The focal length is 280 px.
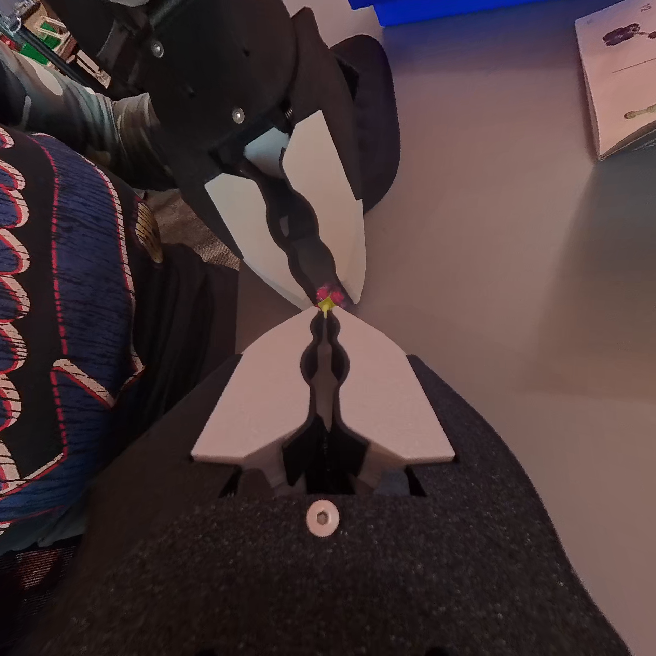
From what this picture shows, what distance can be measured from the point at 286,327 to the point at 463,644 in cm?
9.2

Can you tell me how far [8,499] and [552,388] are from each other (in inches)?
9.86

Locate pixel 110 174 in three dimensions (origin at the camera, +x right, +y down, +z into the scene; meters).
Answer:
(-0.163, -0.115, 0.206)

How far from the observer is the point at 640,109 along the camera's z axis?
126 millimetres

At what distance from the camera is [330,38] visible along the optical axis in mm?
280

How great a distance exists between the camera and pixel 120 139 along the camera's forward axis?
0.28 m

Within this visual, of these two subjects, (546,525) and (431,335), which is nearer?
(546,525)

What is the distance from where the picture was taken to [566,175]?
0.454 feet

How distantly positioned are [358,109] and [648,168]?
0.17 meters

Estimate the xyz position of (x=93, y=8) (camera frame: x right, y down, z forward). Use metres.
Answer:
(-0.080, -0.108, 0.094)

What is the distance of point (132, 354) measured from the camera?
0.610 ft

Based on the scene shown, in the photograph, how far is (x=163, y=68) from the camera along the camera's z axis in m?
0.12

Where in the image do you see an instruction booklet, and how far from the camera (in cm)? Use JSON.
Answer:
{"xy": [621, 81], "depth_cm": 13.5}

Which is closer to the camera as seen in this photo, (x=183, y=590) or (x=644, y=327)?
(x=183, y=590)

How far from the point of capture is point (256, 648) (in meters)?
0.04

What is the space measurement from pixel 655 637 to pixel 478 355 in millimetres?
100

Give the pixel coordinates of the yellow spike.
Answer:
[325,309]

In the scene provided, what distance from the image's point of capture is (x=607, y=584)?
0.09 m

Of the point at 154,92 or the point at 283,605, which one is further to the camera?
the point at 154,92
